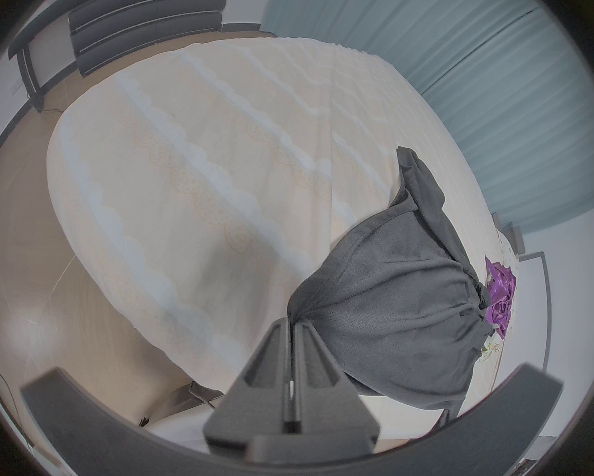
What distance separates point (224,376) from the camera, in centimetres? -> Around 8.8cm.
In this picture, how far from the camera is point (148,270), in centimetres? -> Around 8.0cm.
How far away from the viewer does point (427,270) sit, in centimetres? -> Around 17.6cm.
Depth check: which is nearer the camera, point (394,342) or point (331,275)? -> Point (331,275).
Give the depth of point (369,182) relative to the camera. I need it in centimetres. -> Around 17.7cm.
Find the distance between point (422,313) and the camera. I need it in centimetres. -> Around 15.5cm.
